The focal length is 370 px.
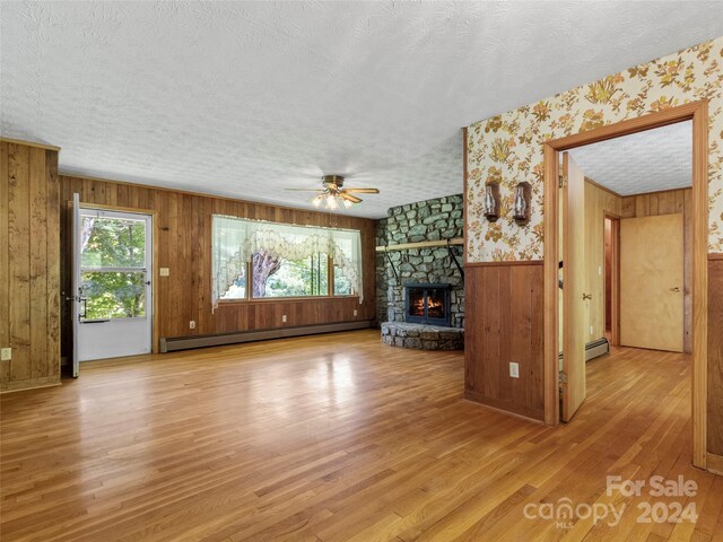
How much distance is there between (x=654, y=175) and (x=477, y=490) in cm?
481

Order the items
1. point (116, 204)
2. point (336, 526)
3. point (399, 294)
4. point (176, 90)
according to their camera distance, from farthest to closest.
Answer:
point (399, 294)
point (116, 204)
point (176, 90)
point (336, 526)

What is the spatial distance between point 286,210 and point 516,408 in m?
5.32

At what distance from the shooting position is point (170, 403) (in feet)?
10.7

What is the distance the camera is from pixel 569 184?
2.94 m

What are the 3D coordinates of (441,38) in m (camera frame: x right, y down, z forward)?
(0.44, -1.29, 2.08)

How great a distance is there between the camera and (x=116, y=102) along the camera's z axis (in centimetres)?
284

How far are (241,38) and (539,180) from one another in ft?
7.40

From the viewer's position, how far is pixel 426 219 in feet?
22.0

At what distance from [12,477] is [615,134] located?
4.18m

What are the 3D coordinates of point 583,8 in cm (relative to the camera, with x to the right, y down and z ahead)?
(110, -130, 185)

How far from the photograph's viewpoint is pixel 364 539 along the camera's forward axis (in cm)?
157

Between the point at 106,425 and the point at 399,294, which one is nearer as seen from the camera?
the point at 106,425

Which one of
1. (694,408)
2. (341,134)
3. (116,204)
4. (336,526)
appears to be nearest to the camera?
(336,526)

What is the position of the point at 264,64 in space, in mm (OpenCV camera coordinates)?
(-609, -1299, 2354)

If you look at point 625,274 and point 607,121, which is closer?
point 607,121

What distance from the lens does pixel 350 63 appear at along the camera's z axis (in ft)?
7.64

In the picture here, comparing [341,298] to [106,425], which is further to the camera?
[341,298]

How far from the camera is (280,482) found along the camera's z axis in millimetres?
2014

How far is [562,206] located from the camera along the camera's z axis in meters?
2.85

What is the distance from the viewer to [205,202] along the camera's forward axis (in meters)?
6.07

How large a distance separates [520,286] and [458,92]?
5.07 ft

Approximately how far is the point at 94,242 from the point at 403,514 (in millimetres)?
5366
